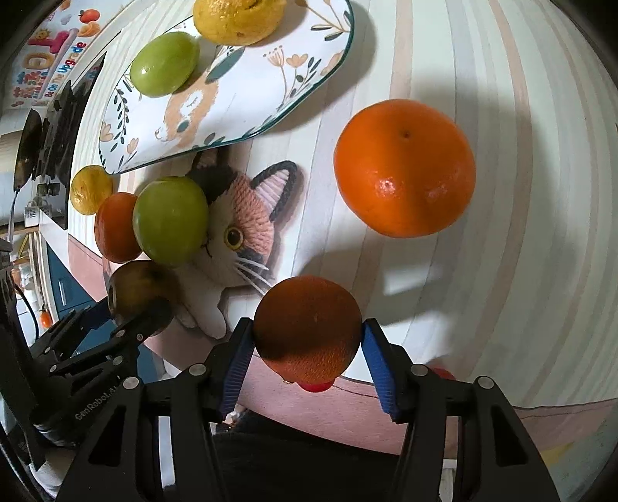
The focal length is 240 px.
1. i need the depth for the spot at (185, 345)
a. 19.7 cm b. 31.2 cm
a
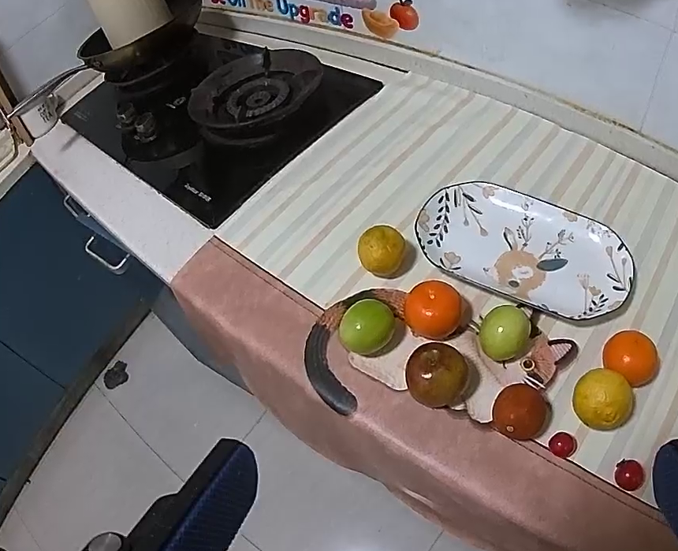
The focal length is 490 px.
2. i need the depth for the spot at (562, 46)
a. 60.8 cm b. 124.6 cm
a
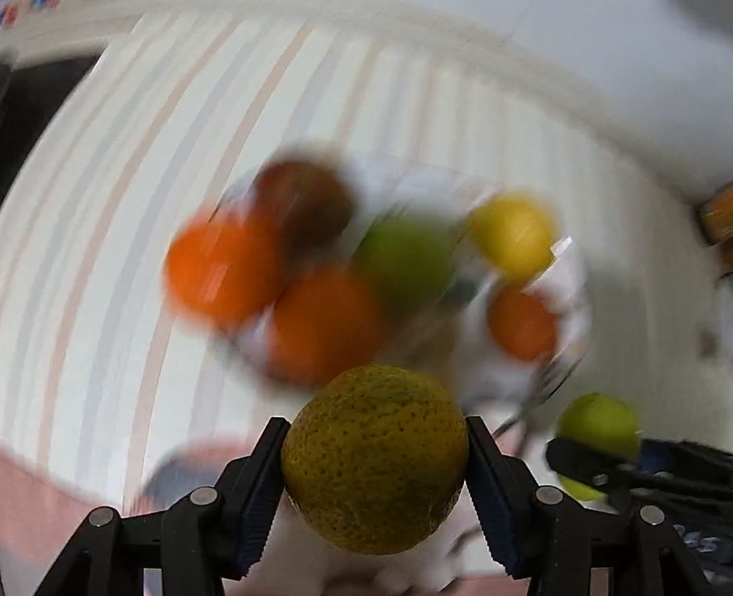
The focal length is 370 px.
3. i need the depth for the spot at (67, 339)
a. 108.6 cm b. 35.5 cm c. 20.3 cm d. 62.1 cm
c
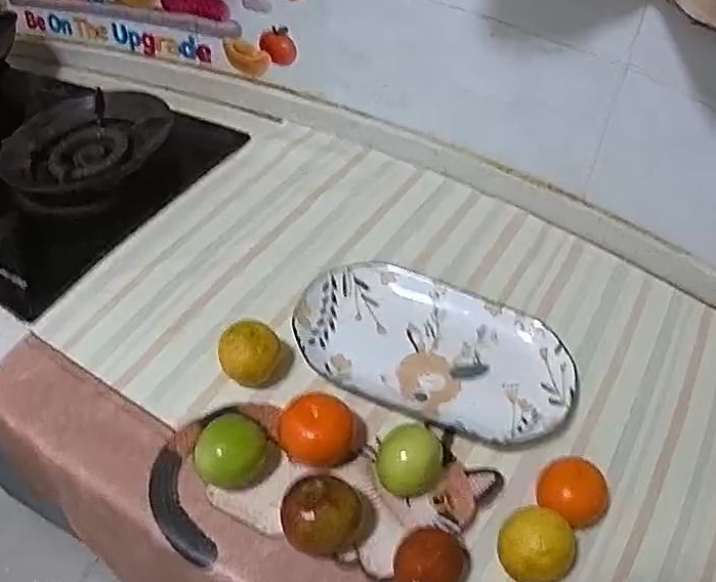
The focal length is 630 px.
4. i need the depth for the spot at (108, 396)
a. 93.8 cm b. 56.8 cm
b
